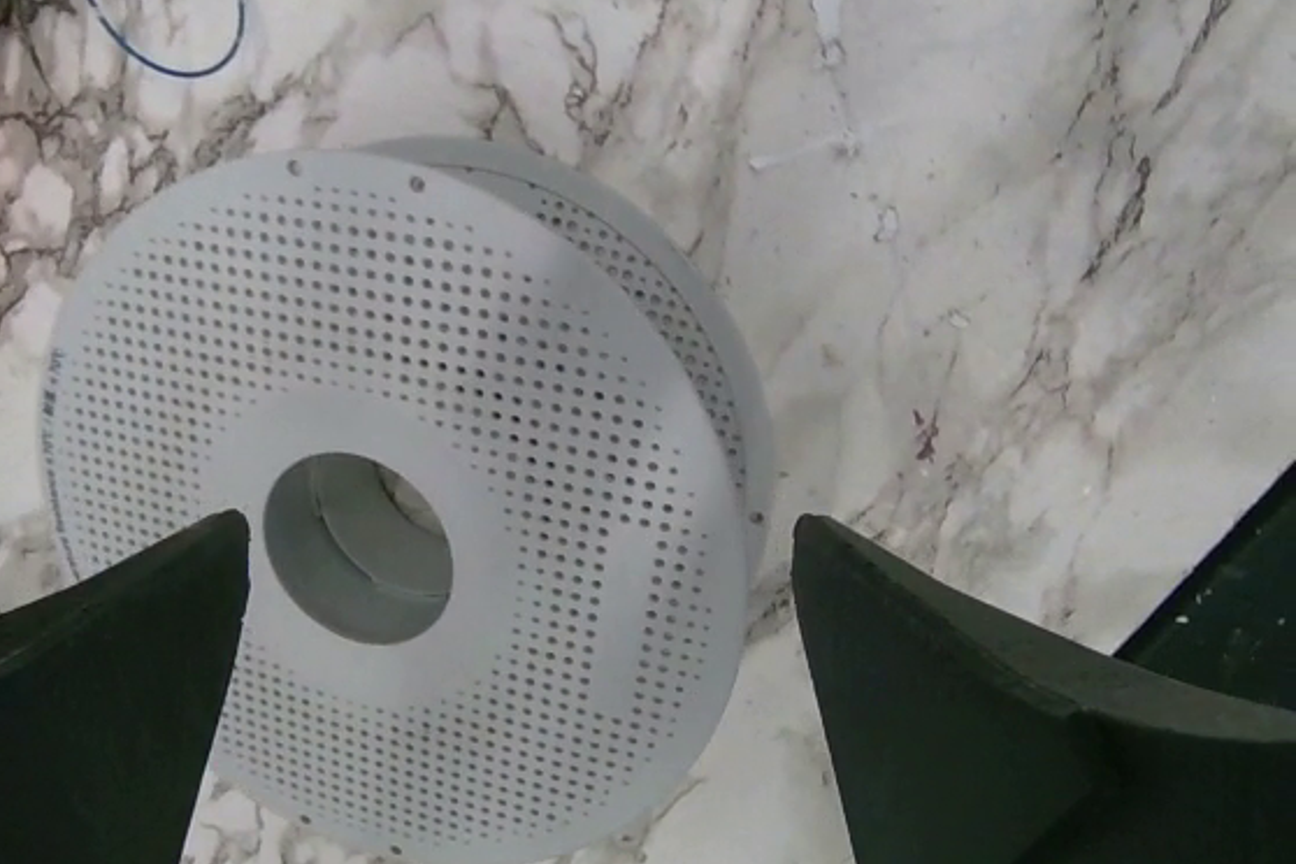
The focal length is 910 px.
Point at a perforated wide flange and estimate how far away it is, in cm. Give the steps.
Location: (298, 305)
Edges: (171, 189), (635, 817)
Apparent size = √((635 − 171)² + (817 − 189)²) = 781 px
Real size ≈ 19.2 cm
Distance from the camera = focal length × real size / apparent size = 910 × 19.2 / 781 = 22.4 cm
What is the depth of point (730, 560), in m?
0.202
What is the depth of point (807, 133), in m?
0.231
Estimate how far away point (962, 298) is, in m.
0.233
